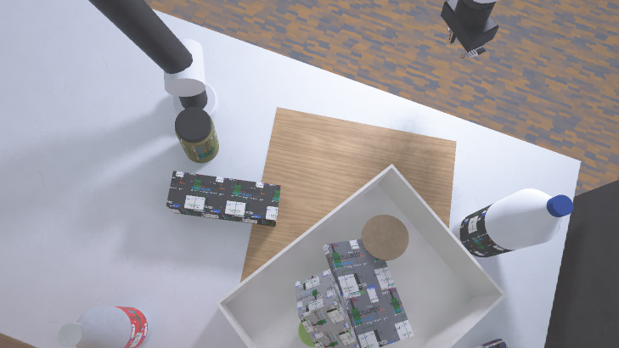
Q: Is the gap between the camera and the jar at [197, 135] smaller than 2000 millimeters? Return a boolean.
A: True
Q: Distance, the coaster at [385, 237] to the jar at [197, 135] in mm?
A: The distance is about 389 millimeters.
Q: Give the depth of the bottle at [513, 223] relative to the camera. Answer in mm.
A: Looks like 762 millimeters.
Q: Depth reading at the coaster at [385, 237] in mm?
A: It's about 890 millimeters away.
